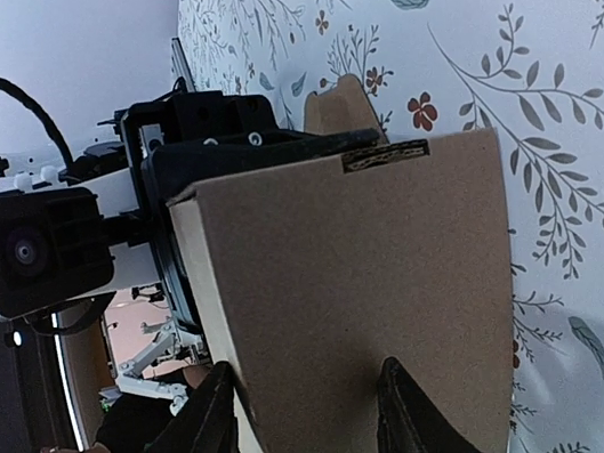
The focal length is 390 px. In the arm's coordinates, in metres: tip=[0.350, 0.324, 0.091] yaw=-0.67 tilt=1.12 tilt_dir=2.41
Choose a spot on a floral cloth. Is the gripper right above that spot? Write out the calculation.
Floral cloth: pixel (508, 18)
Spot straight below the gripper: (441, 317)
Gap right in the picture: about -0.017 m (as if seen from straight overhead; perspective puts the point's pixel right of the landing spot)
Gap up in the picture: about 0.090 m
Picture right, in the arm's axes = (cos(yaw), sin(yaw)) = (cos(-0.67), sin(-0.67)) = (0.784, -0.621)
Picture up, in the arm's axes = (-sin(yaw), cos(yaw)) = (0.621, 0.784)
Move = gap right * picture right + gap up * picture up = -0.017 * (0.784, -0.621) + 0.090 * (0.621, 0.784) = (0.043, 0.081) m
New position = tip + move = (0.350, 0.324) + (0.043, 0.081) = (0.393, 0.405) m
Length of the move = sqrt(0.043^2 + 0.081^2) = 0.092 m
Lined up (within 0.02 m)? 0.092 >= 0.02, so no
